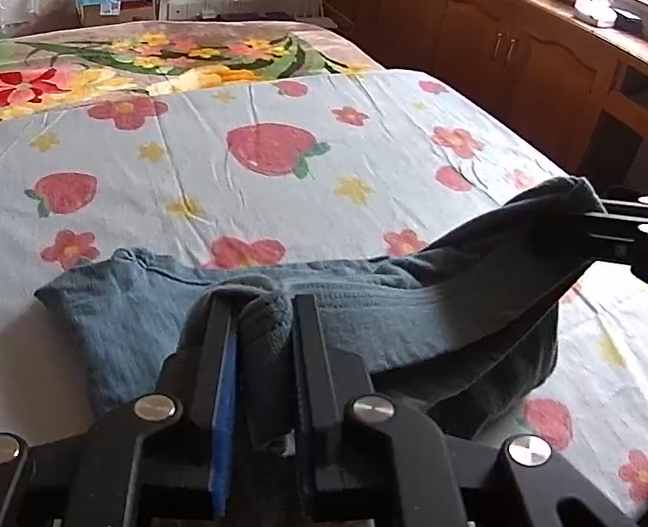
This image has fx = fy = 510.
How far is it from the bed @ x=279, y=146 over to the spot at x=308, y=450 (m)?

0.339 m.

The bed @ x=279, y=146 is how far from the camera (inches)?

15.3 in.

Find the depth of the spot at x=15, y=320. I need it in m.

0.231 m.

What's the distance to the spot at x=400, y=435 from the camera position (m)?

0.072 m.

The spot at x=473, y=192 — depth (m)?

0.390 m.

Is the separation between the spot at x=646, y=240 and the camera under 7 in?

Yep.

